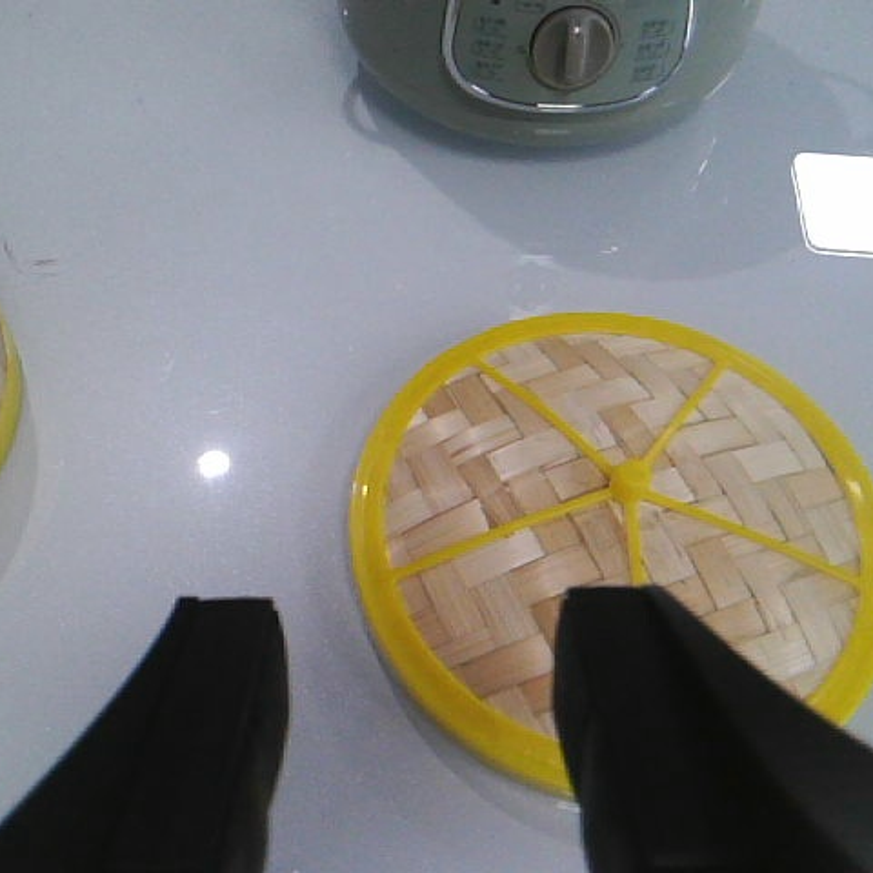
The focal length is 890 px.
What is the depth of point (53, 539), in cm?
38.3
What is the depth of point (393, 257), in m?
0.475
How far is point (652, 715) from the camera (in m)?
0.088
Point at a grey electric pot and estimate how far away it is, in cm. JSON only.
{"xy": [510, 71], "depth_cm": 44.7}
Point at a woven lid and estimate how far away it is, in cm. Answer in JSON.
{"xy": [562, 453], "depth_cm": 36.6}
